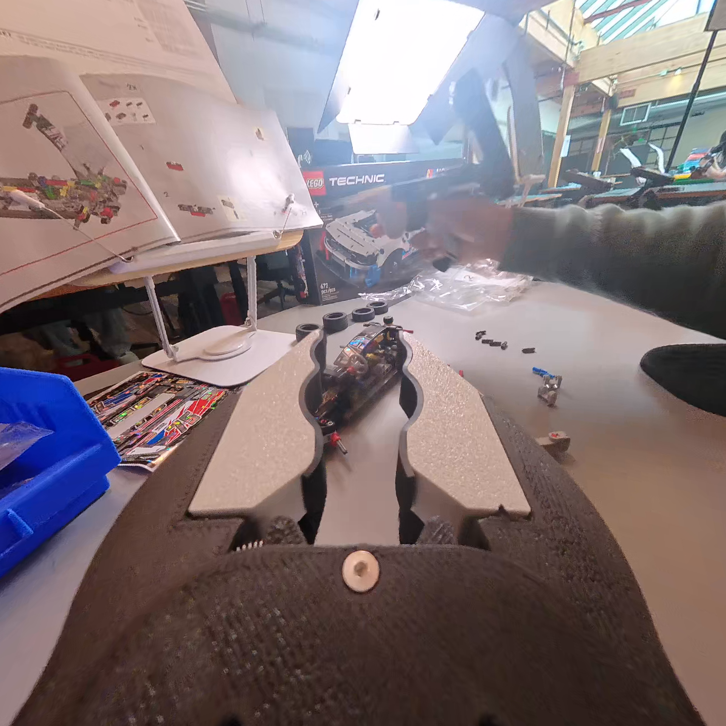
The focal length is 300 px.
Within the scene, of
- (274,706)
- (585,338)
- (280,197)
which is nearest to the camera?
(274,706)

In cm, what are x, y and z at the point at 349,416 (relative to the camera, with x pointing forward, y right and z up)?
(30.0, -1.4, -5.3)

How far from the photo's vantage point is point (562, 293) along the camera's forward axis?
0.605 m

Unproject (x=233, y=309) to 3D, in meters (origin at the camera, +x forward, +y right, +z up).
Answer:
(2.179, -0.926, 0.380)

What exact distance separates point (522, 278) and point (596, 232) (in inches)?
12.67

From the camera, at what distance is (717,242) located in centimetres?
28.0

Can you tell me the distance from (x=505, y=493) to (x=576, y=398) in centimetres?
30.9

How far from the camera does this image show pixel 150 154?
1.151 ft

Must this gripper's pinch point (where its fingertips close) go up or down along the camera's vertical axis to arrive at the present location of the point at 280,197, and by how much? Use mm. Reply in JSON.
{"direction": "up", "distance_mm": 241}

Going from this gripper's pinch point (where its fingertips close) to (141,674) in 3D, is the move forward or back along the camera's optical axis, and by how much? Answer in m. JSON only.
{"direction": "back", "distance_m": 0.113}

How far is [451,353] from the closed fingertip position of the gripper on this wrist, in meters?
0.298

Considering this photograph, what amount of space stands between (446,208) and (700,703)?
394mm

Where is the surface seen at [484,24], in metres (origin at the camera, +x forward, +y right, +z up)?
(0.520, 0.208, 0.579)

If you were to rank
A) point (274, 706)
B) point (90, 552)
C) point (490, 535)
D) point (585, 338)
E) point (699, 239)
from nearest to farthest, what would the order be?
point (274, 706), point (490, 535), point (90, 552), point (699, 239), point (585, 338)

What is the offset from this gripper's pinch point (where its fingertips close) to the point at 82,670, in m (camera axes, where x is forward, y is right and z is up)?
(-0.110, -0.039, -0.058)

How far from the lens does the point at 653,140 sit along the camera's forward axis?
451.1 cm

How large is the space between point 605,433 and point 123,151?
55.5cm

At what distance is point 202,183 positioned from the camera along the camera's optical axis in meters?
0.379

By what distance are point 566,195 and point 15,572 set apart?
1.505 meters

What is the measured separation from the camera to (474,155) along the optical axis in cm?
33.4

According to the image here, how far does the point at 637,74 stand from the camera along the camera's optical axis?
4.587m

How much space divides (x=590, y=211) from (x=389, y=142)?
0.520m

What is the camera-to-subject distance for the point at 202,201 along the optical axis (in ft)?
1.234

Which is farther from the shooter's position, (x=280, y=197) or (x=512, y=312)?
(x=512, y=312)

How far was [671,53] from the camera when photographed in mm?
4155

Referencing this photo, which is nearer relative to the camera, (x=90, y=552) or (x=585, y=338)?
(x=90, y=552)

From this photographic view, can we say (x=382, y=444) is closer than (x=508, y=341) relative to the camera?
Yes
